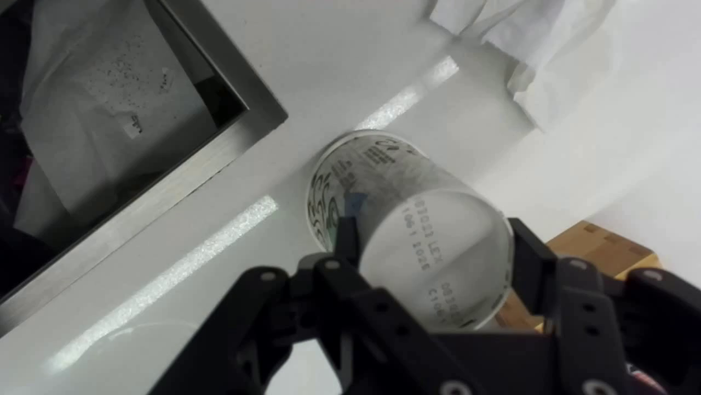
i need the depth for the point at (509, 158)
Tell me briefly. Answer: 26.5cm from the camera.
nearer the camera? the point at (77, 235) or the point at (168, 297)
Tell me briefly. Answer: Looks like the point at (168, 297).
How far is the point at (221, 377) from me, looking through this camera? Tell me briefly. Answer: 8.1cm from the camera.
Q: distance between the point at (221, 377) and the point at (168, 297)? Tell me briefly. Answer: Straight line: 20.6cm.
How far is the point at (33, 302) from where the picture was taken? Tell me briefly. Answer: Maybe 24.9cm.
